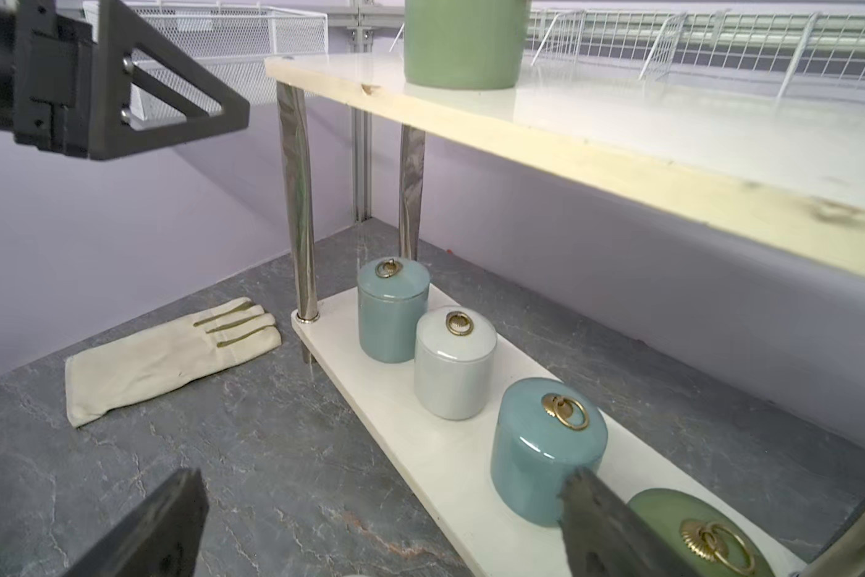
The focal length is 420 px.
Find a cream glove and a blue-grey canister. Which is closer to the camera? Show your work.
Cream glove: at (141, 366), depth ≈ 52.8 cm
Blue-grey canister: at (393, 278), depth ≈ 43.9 cm
Depths: 43.9 < 52.8
Closer: blue-grey canister
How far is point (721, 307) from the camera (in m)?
0.527
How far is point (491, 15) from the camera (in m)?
0.239
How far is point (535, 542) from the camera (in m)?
0.312
